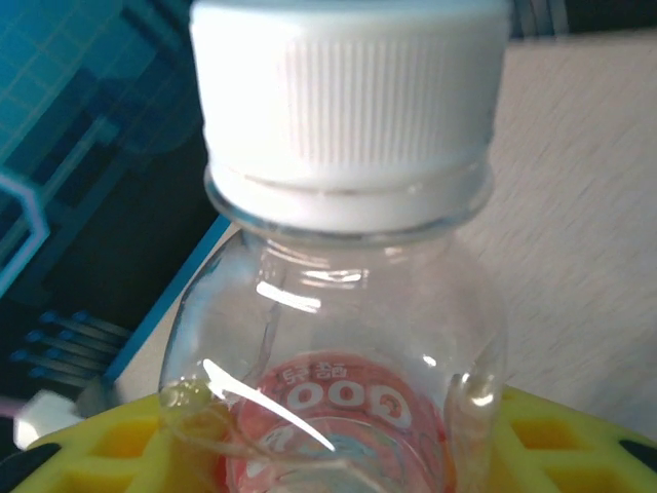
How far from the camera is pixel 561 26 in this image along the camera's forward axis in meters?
0.441

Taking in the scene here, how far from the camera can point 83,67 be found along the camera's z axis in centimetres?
55.8

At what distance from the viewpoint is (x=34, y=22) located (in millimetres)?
515

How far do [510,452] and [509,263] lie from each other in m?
0.328

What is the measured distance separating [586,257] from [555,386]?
0.108 meters

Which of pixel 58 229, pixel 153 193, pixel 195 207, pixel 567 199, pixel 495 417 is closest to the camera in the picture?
pixel 495 417

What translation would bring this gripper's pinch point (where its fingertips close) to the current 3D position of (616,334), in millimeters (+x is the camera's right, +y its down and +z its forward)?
(204, 26, 193)

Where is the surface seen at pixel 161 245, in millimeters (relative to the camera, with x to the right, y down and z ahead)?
(-296, -8, 705)

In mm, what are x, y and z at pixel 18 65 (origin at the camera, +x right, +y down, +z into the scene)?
(-405, -241, 519)

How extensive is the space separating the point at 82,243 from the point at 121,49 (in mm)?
299

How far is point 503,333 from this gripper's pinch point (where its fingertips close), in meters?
0.272

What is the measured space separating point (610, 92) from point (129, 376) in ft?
2.435

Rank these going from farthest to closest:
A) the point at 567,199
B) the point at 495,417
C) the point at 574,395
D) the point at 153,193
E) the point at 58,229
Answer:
the point at 153,193, the point at 58,229, the point at 567,199, the point at 574,395, the point at 495,417

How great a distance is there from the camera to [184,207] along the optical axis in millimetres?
707

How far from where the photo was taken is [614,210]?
32.8 cm

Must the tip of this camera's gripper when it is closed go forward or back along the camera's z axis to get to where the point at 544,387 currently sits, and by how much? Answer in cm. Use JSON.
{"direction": "forward", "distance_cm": 20.3}

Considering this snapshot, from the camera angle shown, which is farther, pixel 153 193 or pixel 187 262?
pixel 187 262

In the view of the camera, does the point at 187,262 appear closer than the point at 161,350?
No

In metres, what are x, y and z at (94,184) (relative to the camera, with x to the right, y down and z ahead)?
(-0.361, -0.102, 0.612)

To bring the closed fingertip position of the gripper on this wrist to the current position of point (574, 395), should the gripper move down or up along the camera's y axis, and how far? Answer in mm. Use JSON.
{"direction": "down", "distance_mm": 69}

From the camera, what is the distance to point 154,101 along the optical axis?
624 mm

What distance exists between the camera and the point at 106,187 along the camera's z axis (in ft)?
2.043

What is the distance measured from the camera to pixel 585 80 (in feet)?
1.331

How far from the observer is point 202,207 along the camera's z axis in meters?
0.727

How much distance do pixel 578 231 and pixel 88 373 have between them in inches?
30.16

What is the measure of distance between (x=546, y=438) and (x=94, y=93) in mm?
683

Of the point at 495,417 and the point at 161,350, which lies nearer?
the point at 495,417
